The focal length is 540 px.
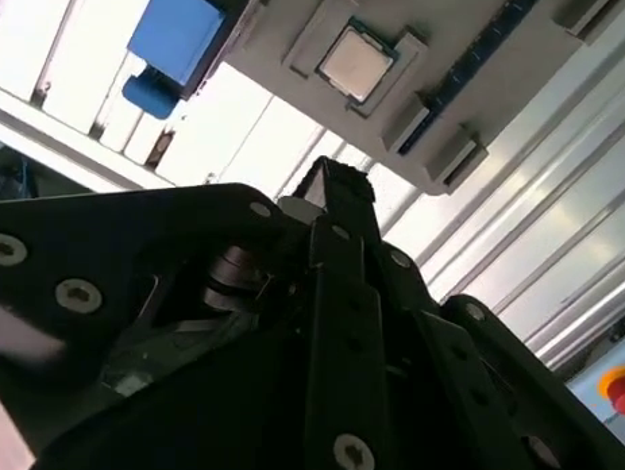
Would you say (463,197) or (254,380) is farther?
(463,197)

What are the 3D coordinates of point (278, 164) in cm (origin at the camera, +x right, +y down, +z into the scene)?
(-2.3, -4.7, 35.8)

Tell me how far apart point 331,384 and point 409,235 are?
32.1 cm

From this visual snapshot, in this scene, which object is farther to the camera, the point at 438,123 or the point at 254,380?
the point at 438,123

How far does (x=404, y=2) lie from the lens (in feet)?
0.962

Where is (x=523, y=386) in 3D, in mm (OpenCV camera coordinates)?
(42, 30, 107)

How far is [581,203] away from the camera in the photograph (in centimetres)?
37.1

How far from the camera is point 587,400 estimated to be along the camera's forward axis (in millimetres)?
421

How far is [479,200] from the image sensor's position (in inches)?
14.63

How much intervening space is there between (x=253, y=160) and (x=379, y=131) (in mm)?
86

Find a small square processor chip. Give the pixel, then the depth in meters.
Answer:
[354,62], 0.304 meters

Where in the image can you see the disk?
(177, 29)

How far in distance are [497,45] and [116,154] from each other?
0.244m

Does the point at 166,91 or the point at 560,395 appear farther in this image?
the point at 166,91

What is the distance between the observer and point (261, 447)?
68 millimetres

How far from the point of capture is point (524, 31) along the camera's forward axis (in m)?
0.300

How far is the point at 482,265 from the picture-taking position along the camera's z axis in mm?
401

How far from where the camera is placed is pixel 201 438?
6.6 cm

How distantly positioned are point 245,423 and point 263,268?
44mm
